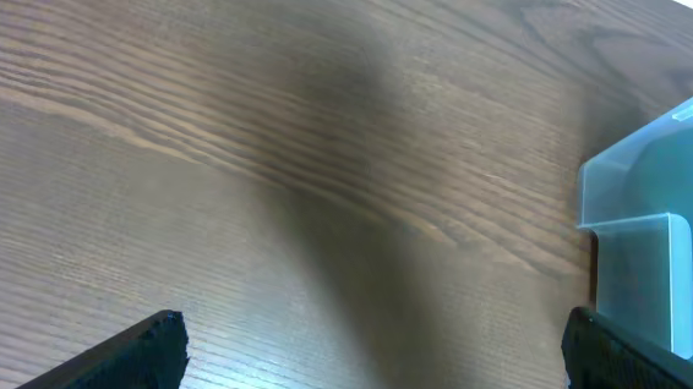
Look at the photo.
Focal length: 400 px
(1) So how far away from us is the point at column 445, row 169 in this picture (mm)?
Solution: Approximately 339 millimeters.
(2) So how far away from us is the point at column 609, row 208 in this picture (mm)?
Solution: Approximately 315 millimeters.
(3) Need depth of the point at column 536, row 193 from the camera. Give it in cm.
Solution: Approximately 34.7 centimeters.
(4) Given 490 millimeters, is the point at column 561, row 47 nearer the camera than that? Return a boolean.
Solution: True
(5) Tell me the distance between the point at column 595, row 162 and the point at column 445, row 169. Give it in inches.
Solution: Approximately 5.4 inches.
